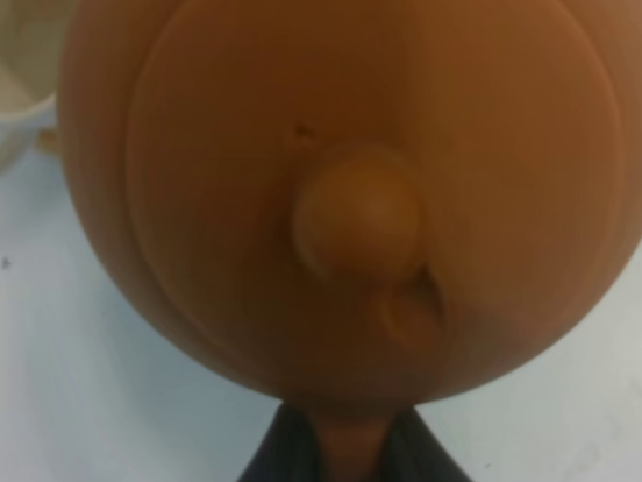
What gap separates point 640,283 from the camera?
0.207 m

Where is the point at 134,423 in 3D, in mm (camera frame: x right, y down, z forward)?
(-66, 64, 252)

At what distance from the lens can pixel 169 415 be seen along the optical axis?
0.249 meters

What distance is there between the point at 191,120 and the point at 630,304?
0.164 meters

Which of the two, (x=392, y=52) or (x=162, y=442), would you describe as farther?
(x=162, y=442)

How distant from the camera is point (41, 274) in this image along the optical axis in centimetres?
25.5

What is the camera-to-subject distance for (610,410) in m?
0.218

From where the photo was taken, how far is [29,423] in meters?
0.264

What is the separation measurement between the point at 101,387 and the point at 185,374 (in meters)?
0.033

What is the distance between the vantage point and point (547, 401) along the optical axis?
0.223m

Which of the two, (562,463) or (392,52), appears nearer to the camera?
(392,52)

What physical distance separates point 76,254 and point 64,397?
0.173 feet

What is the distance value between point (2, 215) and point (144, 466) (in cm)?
10.3

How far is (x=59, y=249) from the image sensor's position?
0.828 feet

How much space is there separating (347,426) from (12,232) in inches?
7.66

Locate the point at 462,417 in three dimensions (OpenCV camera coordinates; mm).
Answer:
(46, 57, 229)

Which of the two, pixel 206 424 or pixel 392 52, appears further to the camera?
pixel 206 424

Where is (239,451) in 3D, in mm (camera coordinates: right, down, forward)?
(-28, 72, 244)

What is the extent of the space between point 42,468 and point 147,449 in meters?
0.045

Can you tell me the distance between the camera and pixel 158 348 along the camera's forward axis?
0.247 metres

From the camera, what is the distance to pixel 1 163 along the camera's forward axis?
25.2 centimetres
